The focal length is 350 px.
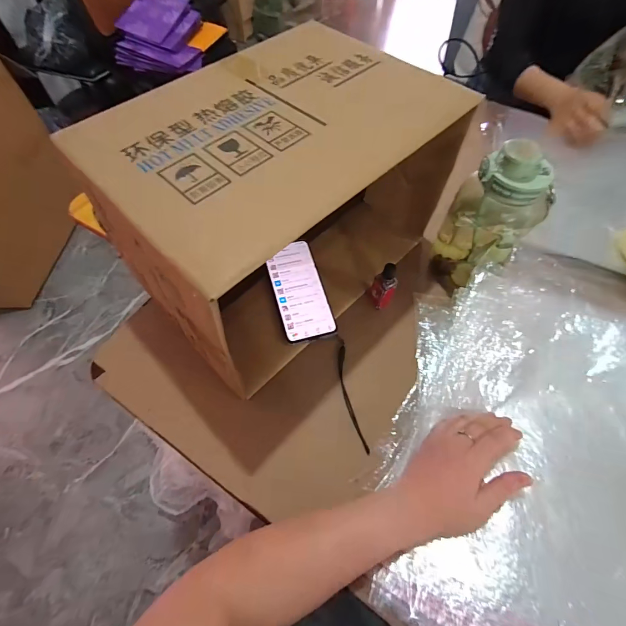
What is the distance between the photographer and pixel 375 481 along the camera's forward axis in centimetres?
42.0

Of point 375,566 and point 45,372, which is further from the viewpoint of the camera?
point 45,372

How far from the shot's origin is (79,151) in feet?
1.075

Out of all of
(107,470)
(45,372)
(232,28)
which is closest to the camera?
(107,470)

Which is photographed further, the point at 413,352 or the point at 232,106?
the point at 413,352

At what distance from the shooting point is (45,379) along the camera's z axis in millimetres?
1192

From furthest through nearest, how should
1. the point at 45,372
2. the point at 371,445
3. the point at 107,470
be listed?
the point at 45,372
the point at 107,470
the point at 371,445

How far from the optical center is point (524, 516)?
38.1cm

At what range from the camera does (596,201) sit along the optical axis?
0.700 metres

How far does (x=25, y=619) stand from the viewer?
36.14 inches

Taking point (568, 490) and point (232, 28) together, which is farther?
point (232, 28)

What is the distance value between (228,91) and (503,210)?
366 mm

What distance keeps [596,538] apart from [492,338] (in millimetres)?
216

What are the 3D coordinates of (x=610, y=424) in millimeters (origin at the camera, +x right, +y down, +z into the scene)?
(341, 126, 426)

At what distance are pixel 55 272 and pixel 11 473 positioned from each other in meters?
0.763

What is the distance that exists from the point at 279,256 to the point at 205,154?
8.55 inches

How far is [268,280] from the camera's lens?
0.519m

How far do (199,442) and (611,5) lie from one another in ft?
3.885

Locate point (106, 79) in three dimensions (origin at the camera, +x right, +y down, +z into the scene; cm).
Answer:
(-89.6, -101.4, 143.6)

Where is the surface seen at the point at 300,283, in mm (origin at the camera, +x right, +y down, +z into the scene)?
(-20, -46, 523)

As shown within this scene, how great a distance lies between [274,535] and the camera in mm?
377

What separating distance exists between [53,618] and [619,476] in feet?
4.088

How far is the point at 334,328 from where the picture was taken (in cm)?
50.1
